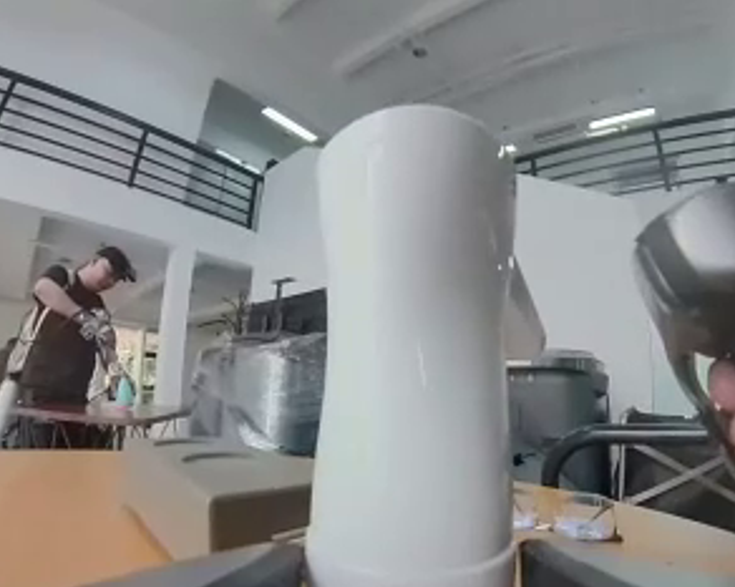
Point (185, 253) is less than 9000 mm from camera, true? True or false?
True
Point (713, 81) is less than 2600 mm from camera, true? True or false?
False
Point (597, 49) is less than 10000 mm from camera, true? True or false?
True
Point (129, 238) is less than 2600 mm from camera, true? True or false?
False
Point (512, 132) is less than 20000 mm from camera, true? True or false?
True
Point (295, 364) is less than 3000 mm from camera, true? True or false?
True
